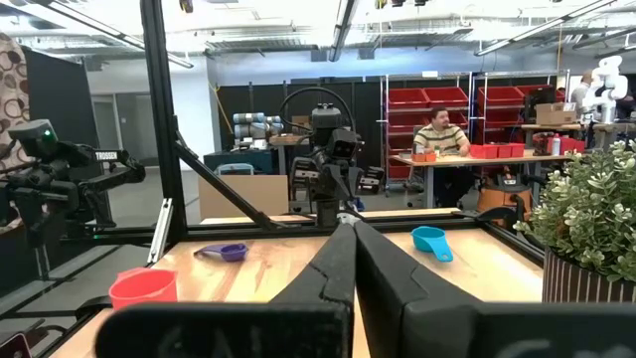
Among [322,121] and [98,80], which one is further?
[98,80]

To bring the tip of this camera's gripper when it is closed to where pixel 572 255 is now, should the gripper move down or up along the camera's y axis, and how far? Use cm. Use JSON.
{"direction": "down", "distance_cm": 5.4}

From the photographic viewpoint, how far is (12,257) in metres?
2.323

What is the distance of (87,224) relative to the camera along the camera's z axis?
0.777m

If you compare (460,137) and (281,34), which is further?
(281,34)

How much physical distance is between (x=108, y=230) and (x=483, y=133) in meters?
4.168

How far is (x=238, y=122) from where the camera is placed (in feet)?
9.020

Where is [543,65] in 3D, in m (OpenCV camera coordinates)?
(3.256, -1.694, 4.683)

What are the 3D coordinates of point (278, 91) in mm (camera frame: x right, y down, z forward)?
(-497, -1065, 3873)

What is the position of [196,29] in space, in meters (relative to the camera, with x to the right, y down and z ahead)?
(-1.566, -1.914, 4.058)

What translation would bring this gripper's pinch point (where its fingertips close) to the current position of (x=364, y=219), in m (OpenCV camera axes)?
(0.100, 0.077, 0.707)

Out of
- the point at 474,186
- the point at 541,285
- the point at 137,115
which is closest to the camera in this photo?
the point at 541,285

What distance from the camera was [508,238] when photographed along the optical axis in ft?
2.146

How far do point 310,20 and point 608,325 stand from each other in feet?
15.070

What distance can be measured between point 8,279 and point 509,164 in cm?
422.8

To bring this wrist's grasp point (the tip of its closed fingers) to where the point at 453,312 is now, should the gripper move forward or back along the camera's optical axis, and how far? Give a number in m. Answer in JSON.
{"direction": "back", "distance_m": 0.067}

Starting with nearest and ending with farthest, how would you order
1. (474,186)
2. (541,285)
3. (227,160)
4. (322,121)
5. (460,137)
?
(541,285) < (322,121) < (227,160) < (460,137) < (474,186)

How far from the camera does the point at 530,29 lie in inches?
167.20

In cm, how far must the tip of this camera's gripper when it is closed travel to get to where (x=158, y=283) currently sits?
47.5

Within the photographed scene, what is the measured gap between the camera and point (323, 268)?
0.072m

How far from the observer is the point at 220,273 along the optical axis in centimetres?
59.1

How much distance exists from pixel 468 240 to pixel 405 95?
3.715 metres

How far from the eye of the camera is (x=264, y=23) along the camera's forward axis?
158.30 inches

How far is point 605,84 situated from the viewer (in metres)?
3.100

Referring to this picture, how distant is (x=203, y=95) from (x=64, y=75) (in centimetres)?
206.4

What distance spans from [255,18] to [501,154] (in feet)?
10.550
